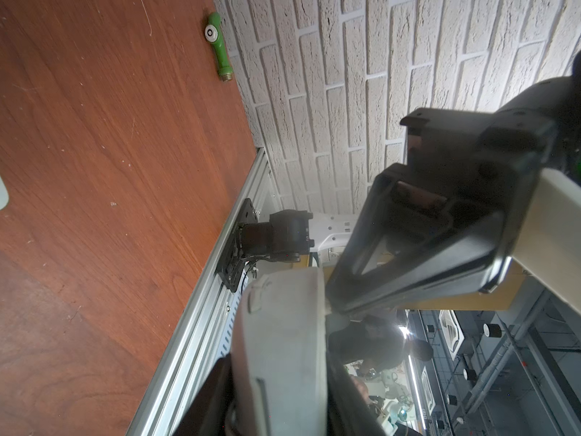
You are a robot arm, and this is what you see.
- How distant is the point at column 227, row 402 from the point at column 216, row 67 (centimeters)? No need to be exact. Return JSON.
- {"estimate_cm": 51}
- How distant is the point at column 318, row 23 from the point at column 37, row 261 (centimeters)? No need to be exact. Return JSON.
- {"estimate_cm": 57}
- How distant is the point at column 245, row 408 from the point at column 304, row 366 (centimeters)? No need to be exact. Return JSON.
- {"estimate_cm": 2}
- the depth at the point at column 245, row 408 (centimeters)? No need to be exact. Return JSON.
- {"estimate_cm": 6}
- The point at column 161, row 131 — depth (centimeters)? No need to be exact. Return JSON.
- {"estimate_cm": 31}
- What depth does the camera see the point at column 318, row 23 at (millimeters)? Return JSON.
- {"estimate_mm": 508}
